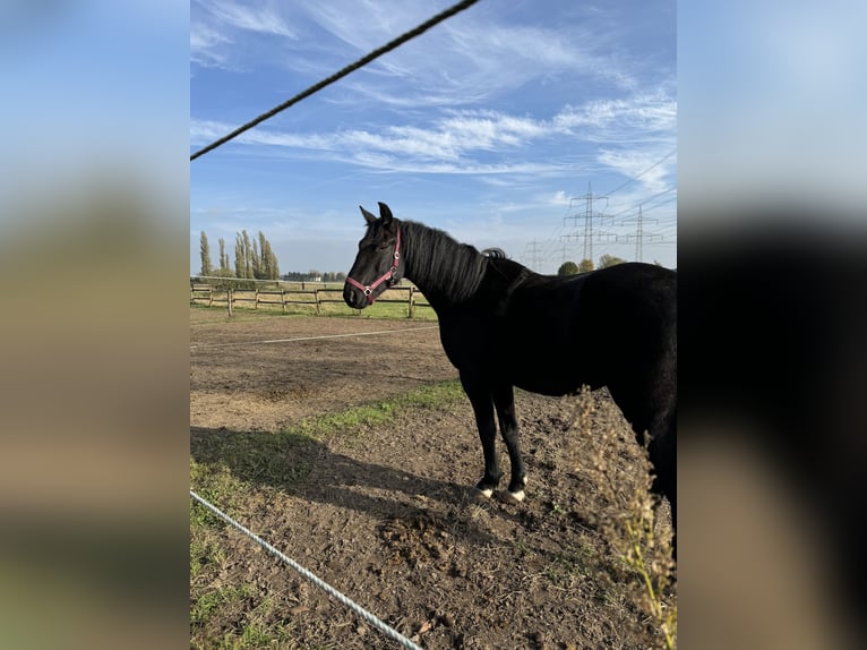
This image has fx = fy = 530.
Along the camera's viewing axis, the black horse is 3.04 m out.
